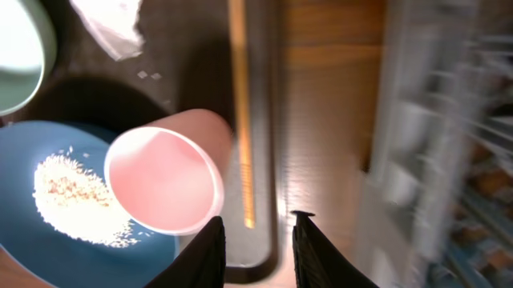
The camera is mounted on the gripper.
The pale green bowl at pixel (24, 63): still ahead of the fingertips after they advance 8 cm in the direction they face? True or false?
true
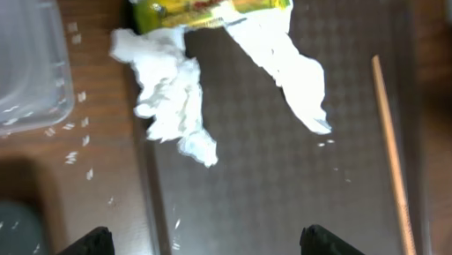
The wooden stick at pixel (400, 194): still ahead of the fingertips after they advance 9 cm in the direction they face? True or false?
true
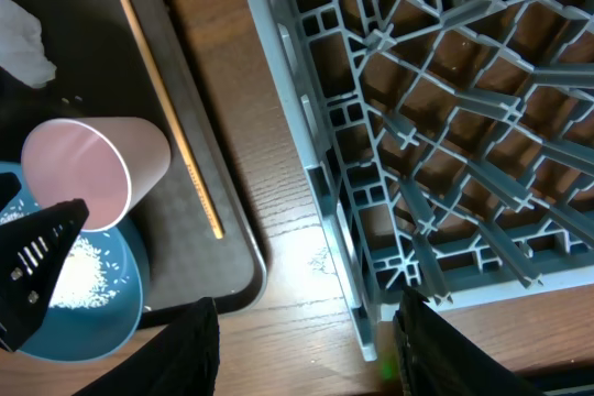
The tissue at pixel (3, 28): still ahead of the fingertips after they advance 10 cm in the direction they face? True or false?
true
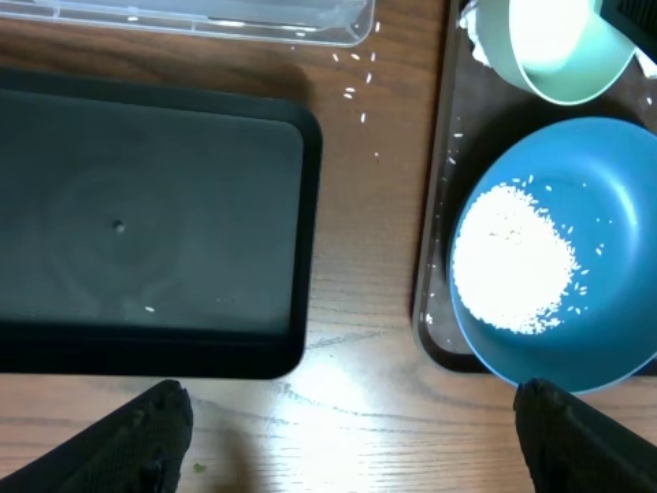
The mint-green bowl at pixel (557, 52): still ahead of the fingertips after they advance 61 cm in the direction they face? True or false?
false
